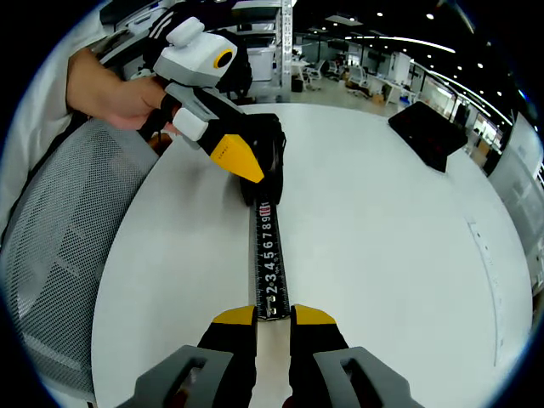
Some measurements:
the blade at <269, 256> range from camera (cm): 13
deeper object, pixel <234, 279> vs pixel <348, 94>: pixel <348, 94>
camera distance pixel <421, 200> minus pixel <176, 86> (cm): 10
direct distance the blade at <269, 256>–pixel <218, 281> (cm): 6
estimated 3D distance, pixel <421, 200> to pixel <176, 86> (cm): 36
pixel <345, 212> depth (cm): 20
